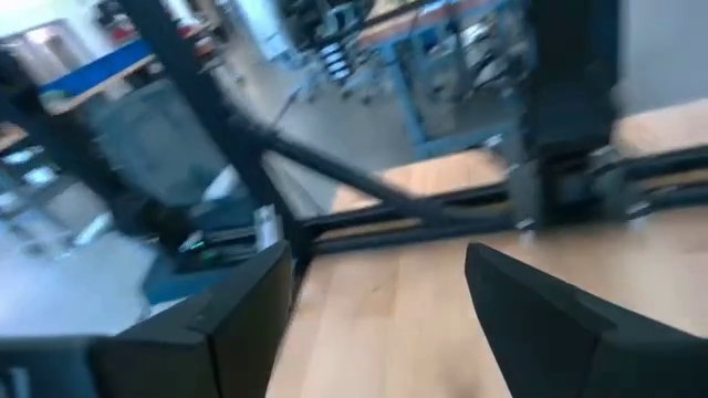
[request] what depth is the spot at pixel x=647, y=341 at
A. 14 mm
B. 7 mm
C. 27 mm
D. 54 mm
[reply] D
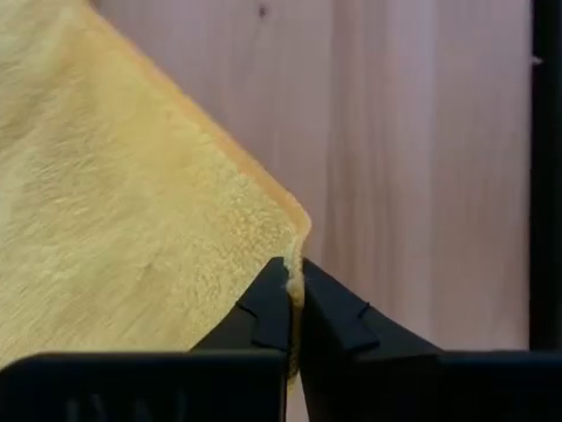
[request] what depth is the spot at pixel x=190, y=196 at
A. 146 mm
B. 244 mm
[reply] A
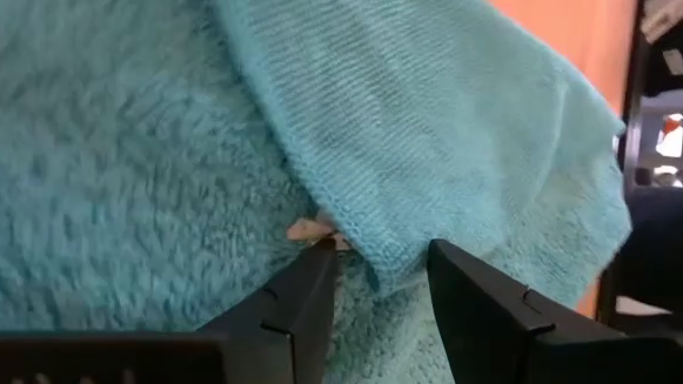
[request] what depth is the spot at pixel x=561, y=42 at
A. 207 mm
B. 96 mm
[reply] A
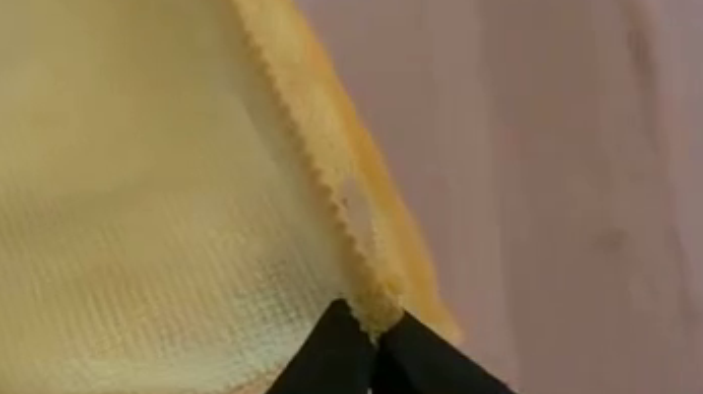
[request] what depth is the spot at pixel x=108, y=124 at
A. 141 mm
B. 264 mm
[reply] A
